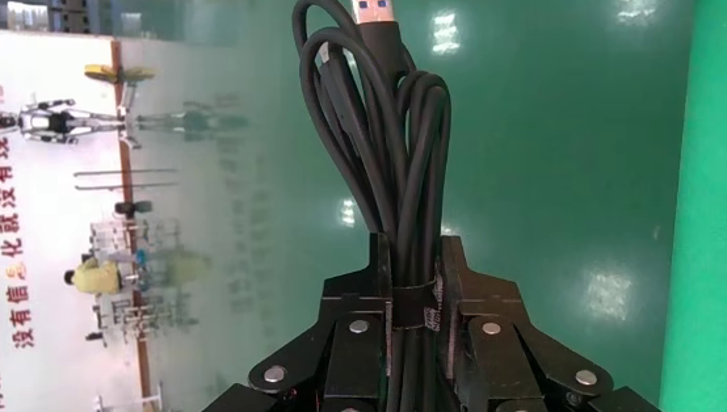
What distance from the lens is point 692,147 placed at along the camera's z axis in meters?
0.348

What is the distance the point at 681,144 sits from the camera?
0.354m

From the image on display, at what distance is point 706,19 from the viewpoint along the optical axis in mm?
337

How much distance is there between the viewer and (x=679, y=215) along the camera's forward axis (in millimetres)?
358

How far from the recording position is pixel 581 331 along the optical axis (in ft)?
1.378

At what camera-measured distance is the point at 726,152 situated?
0.331 metres

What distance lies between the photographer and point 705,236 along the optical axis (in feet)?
1.129
